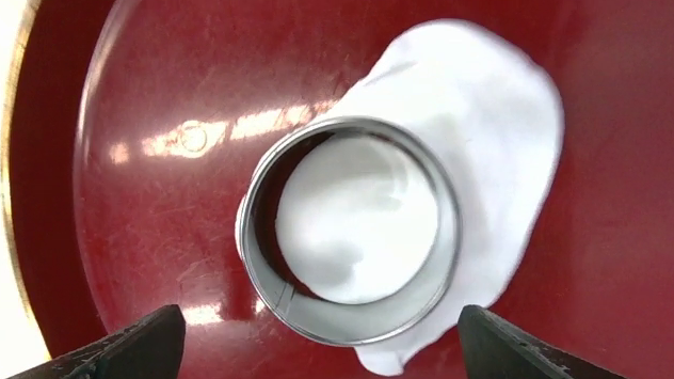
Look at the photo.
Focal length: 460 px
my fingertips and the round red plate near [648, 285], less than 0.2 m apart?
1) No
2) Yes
2
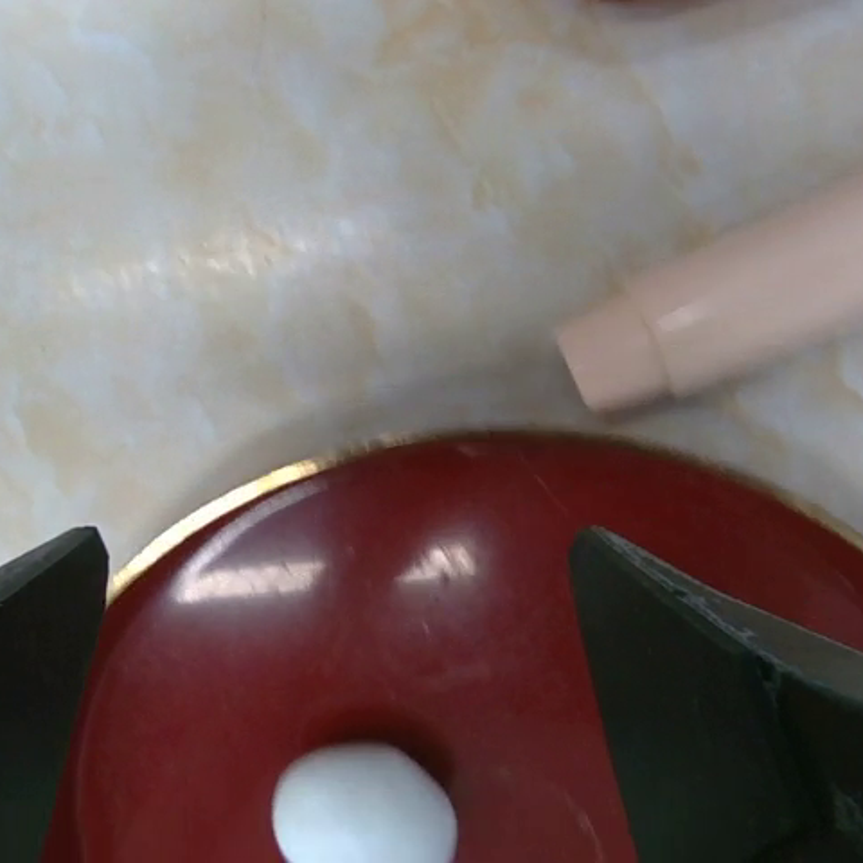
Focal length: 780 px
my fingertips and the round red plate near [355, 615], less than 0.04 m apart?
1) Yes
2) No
2
